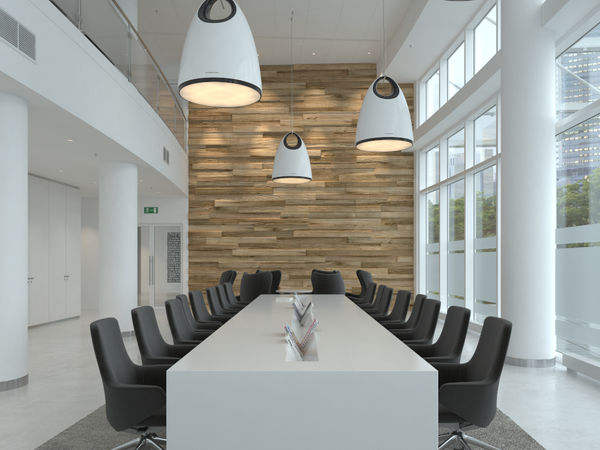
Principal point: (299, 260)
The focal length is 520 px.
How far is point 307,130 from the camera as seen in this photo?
1415 cm

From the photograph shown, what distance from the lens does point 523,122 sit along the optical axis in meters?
6.61

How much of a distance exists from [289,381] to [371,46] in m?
11.9

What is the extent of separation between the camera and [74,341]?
28.6 feet

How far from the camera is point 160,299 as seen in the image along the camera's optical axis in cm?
1444

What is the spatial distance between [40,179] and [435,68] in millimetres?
9424

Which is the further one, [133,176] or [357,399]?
[133,176]

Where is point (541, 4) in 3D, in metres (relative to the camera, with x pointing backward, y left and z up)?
(-6.56, -3.05, 3.24)

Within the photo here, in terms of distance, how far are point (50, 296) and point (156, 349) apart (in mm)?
8005

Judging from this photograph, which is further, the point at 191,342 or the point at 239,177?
the point at 239,177

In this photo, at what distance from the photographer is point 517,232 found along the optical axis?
6654 mm

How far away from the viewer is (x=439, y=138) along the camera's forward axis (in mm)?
12189

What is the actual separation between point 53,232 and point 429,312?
9084mm

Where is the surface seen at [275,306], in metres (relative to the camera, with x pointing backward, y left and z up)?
(-6.98, 0.33, -0.61)

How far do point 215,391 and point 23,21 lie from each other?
176 inches

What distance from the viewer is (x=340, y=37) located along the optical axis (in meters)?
12.4

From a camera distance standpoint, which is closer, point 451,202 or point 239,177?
point 451,202

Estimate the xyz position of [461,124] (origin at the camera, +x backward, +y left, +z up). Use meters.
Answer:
(-10.91, -3.39, 2.87)

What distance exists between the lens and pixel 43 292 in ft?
35.4

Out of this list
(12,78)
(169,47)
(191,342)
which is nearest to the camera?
(191,342)

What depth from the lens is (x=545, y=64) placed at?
21.6ft

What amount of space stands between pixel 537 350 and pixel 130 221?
6822mm

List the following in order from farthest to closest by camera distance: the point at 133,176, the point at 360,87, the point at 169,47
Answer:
the point at 360,87 > the point at 169,47 > the point at 133,176
